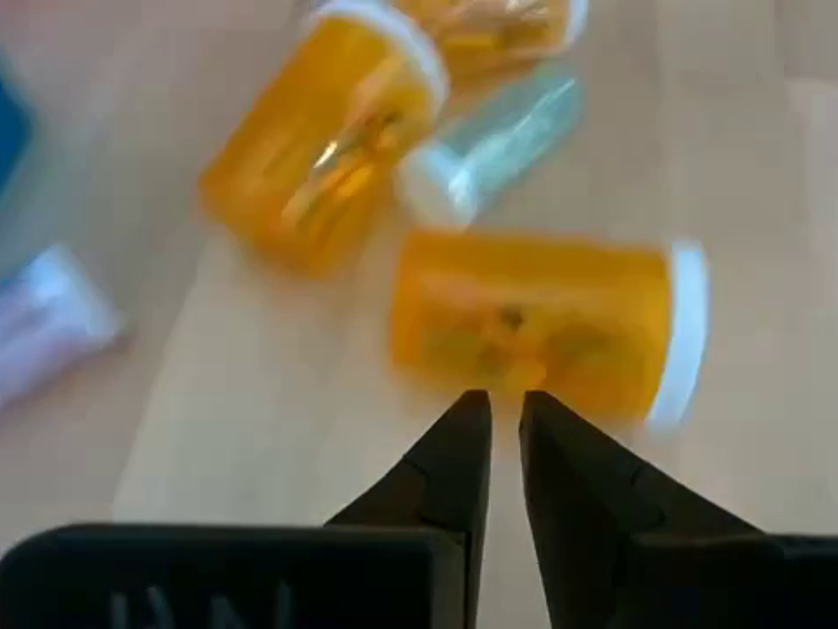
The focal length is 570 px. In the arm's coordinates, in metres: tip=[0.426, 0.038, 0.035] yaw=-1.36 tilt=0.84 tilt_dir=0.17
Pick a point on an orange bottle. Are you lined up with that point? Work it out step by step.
Orange bottle: pixel (566, 317)
Where the gripper would land if lowered straight down: (487, 468)
Error right in the picture ≈ 0.015 m
Error up in the picture ≈ 0.024 m
Picture right, in the arm's axes = (cos(yaw), sin(yaw)) = (cos(-1.36), sin(-1.36)) = (0.209, -0.978)
Picture up, in the arm's axes = (-sin(yaw), cos(yaw)) = (0.978, 0.209)
Move = error right × picture right + error up × picture up = 0.015 × (0.209, -0.978) + 0.024 × (0.978, 0.209) = (0.027, -0.010) m
Target = tip + move = (0.426, 0.038) + (0.027, -0.010) = (0.453, 0.028) m
Length of the move = √(0.027² + (-0.010)²) = 0.029 m
Lined up (within 0.02 m)? 0.029 ≥ 0.02, so no
